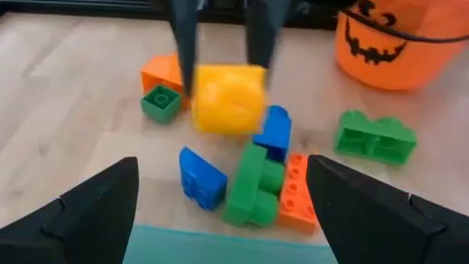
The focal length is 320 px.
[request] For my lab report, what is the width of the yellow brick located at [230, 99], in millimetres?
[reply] 31
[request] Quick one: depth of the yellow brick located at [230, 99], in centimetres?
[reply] 13.4
